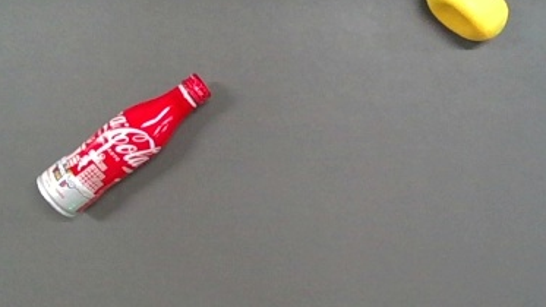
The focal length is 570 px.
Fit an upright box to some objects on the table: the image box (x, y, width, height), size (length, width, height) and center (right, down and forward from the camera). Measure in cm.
- red coca-cola bottle: [37, 75, 174, 143], [18.5, 5.0, 5.1], [-14.0, -1.0, 55.8] cm

